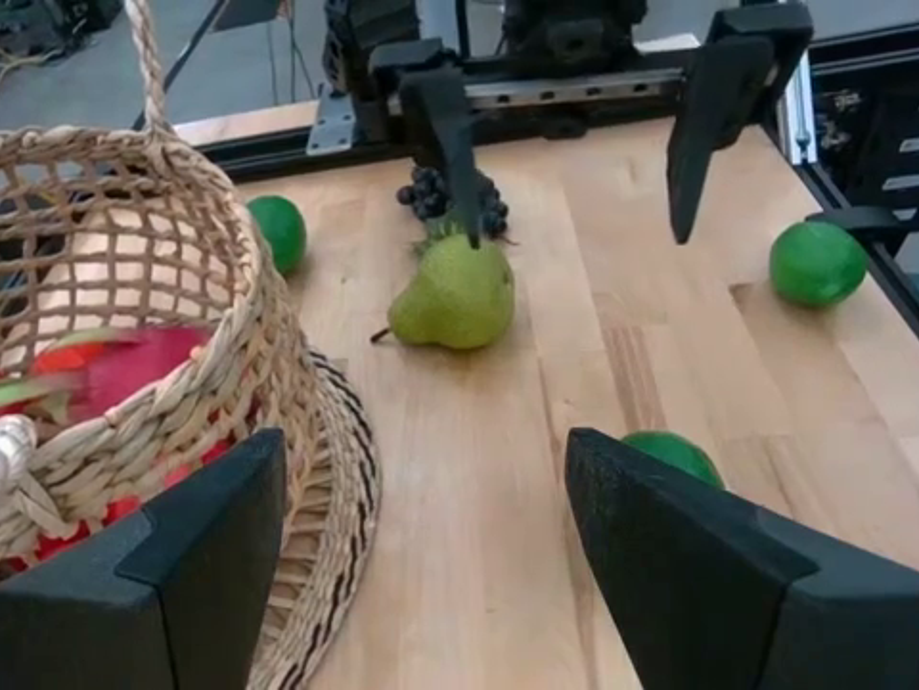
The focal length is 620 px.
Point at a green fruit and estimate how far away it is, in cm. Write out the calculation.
Location: (816, 259)
Opposite edges: (818, 223), (818, 305)
Span in pixels = 305 - 223 = 82 px
Real span ~ 5.5 cm
Depth = focal length * real span / span in pixels = 620 * 5.5 / 82 = 41.6 cm
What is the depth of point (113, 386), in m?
0.364
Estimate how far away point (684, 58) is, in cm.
26.9
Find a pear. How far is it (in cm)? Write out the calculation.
Location: (450, 309)
Opposite edges: (408, 286), (514, 298)
Span in pixels = sqrt((514 - 408)**2 + (298 - 286)**2) = 107 px
Real span ~ 7.5 cm
Depth = focal length * real span / span in pixels = 620 * 7.5 / 107 = 43.5 cm
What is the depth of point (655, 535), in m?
0.077
